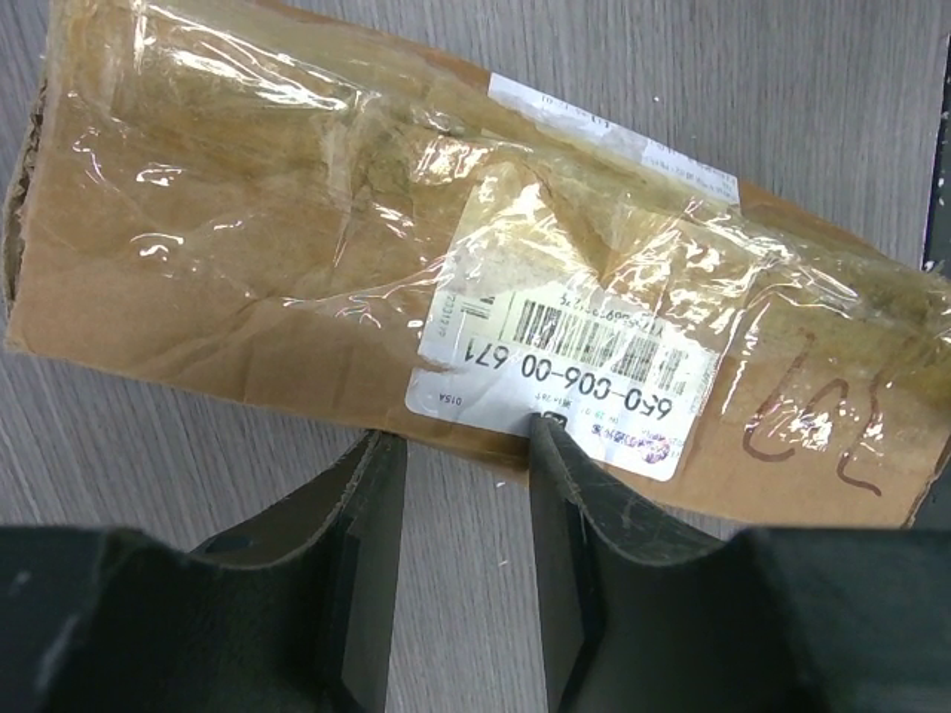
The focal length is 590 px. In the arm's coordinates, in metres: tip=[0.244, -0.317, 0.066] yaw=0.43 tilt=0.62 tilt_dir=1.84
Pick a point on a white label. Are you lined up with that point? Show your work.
White label: pixel (553, 112)
Going straight down, the gripper lands at: (463, 431)
Offset right in the image ≈ 0.024 m
Offset up in the image ≈ 0.078 m
Image right, in the arm's axes = (cos(yaw), sin(yaw)) = (cos(0.43), sin(0.43)) = (0.909, 0.417)
Image up, in the arm's axes = (-sin(yaw), cos(yaw)) = (-0.417, 0.909)
Move = offset right * image right + offset up * image up = 0.024 * (0.909, 0.417) + 0.078 * (-0.417, 0.909) = (-0.011, 0.081) m
Target = tip + move = (0.244, -0.317) + (-0.011, 0.081) = (0.233, -0.236) m
Length of the move = sqrt((-0.011)^2 + 0.081^2) = 0.082 m
Lined up (within 0.02 m)? 0.082 >= 0.02, so no
